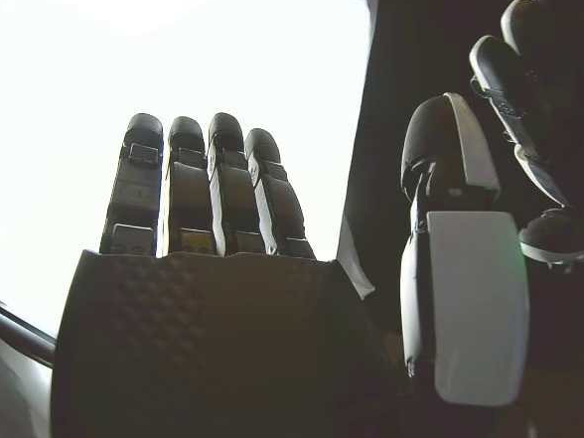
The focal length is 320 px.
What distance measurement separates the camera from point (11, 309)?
30.6 cm

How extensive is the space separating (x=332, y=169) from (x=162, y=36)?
0.301m

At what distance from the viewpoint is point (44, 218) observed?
31.0 centimetres

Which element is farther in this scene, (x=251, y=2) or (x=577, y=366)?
(x=577, y=366)

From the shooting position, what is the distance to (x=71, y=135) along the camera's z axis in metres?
0.309

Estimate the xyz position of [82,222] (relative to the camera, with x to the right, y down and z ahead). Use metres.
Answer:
(-0.219, 0.004, 0.331)

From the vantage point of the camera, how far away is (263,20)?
1.308ft

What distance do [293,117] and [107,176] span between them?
0.828 feet

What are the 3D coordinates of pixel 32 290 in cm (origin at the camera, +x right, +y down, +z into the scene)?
(-26.7, 7.3, 31.6)

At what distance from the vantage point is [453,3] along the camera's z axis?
0.519 metres

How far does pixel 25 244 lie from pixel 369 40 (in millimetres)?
531

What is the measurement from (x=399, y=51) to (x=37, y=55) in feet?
1.633

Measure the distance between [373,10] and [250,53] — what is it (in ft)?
0.767

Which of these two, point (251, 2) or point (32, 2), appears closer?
point (32, 2)

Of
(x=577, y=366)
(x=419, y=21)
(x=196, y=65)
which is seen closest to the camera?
(x=196, y=65)

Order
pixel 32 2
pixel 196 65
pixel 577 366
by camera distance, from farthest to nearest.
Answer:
1. pixel 577 366
2. pixel 196 65
3. pixel 32 2

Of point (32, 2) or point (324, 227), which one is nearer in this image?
point (32, 2)

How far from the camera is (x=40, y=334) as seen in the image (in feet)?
1.064

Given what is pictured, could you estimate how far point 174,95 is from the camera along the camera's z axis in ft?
1.177

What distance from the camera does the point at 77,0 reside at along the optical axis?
288 millimetres

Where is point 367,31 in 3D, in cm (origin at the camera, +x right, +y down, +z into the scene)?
(11.9, -29.4, 49.6)

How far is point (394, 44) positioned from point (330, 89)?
154 millimetres

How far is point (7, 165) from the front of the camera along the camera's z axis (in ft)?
0.933
